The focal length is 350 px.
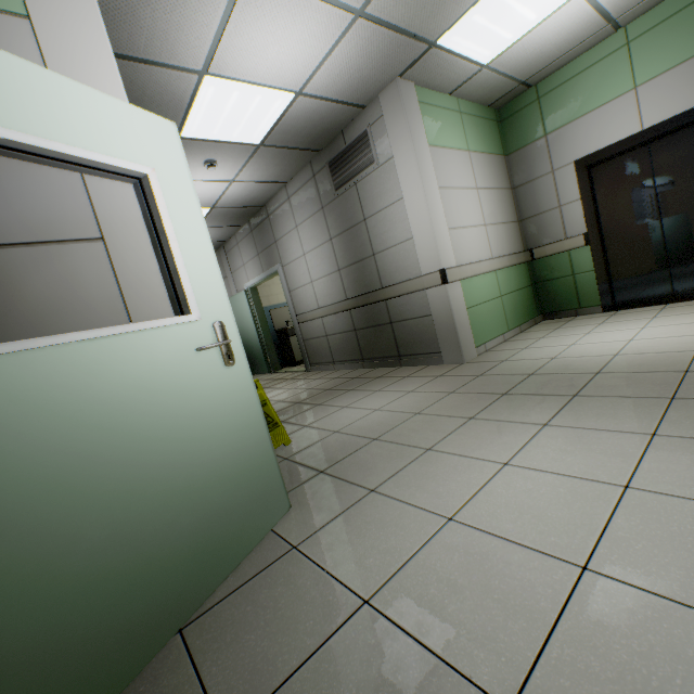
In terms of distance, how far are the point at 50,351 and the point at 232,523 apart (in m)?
0.98

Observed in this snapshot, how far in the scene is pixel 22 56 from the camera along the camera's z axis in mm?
1527

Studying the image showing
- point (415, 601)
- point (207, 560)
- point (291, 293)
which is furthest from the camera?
point (291, 293)

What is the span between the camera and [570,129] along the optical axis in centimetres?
465

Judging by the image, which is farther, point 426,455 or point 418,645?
point 426,455

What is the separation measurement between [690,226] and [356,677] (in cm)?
567

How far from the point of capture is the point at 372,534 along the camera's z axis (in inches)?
60.1

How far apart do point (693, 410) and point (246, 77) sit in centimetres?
418

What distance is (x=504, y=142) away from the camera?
5.29m

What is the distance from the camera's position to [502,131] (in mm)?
5273

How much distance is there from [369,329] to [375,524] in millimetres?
3867

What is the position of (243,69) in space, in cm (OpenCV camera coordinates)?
(-93, -249, 312)

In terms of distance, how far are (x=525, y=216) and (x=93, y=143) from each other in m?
5.63

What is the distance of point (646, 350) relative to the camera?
289 cm

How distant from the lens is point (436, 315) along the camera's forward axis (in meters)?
4.26

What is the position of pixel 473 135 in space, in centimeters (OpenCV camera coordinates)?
(173, -290, 475)

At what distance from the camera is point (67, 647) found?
0.97m

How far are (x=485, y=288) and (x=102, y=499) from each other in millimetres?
4556

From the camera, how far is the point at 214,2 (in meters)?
2.44

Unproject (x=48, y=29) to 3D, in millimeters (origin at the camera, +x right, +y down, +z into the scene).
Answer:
(-1349, -1433, 1567)

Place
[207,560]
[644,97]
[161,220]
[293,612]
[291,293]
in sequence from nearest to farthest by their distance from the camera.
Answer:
[293,612]
[207,560]
[161,220]
[644,97]
[291,293]

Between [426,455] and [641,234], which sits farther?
[641,234]

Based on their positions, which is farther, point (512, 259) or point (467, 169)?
point (512, 259)
